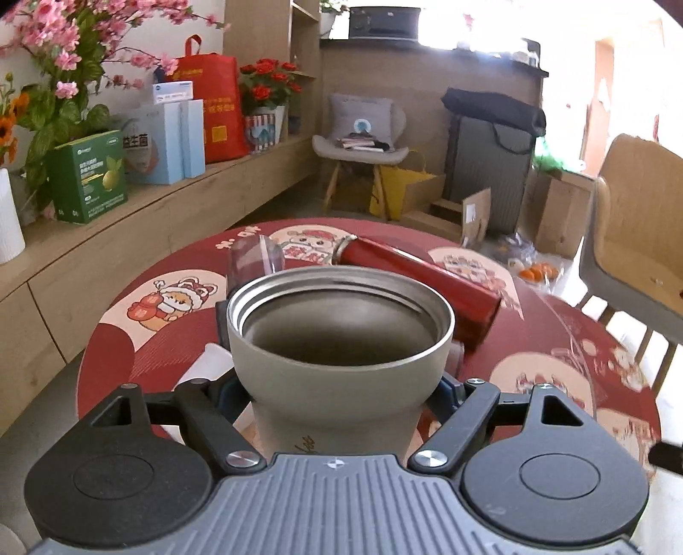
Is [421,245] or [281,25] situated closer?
[421,245]

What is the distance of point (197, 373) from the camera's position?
19.3cm

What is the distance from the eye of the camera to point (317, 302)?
148 mm

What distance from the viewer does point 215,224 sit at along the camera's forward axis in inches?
40.89

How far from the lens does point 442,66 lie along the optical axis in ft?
4.789

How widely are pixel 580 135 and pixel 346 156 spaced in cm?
335.0

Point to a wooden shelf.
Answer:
(162, 205)

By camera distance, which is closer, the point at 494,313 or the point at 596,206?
the point at 494,313

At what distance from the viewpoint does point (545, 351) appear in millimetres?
310

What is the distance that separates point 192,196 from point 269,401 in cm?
94.0

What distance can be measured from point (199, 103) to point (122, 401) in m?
0.963

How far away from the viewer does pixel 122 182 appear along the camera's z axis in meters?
0.637

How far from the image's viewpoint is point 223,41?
1.227 m

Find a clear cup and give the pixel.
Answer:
(254,261)

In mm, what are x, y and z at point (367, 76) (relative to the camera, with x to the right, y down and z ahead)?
(181, -1286, 1617)

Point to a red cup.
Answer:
[422,278]

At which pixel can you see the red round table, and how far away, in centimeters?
[141,337], 29.2 centimeters

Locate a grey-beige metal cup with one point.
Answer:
(337, 367)

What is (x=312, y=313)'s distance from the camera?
0.484 feet

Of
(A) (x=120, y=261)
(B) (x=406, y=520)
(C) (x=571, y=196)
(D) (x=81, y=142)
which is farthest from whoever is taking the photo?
(C) (x=571, y=196)

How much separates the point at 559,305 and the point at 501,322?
0.267 metres

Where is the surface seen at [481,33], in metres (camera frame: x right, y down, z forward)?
(0.851, -1.515, 1.289)
